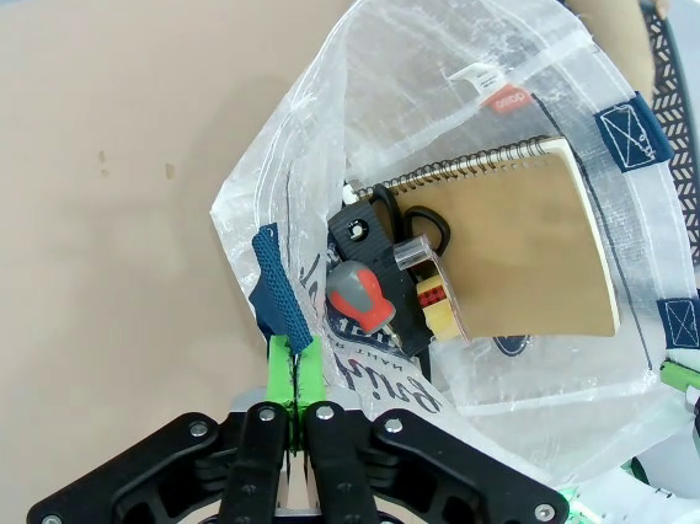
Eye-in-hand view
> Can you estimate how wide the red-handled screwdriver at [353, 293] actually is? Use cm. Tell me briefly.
The red-handled screwdriver at [353, 293] is approximately 3 centimeters in width.
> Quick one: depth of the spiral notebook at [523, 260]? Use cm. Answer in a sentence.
The camera's distance to the spiral notebook at [523, 260] comes out to 26 centimeters.
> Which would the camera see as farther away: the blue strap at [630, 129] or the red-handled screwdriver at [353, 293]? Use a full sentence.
Of the blue strap at [630, 129] and the red-handled screwdriver at [353, 293], the one with the larger depth is the red-handled screwdriver.
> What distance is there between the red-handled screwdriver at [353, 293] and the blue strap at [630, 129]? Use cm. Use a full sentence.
The red-handled screwdriver at [353, 293] and the blue strap at [630, 129] are 17 centimeters apart.
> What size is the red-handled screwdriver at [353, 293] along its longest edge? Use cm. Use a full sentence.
The actual length of the red-handled screwdriver at [353, 293] is close to 5 centimeters.
